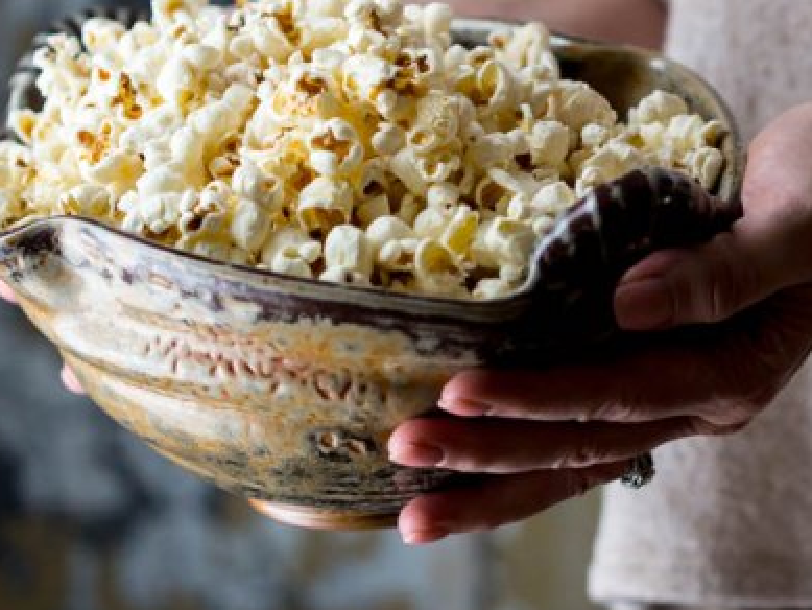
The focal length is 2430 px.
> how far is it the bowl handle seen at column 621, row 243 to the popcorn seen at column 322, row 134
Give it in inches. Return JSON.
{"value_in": 3.7}
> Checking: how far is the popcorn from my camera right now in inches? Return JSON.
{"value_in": 25.9}
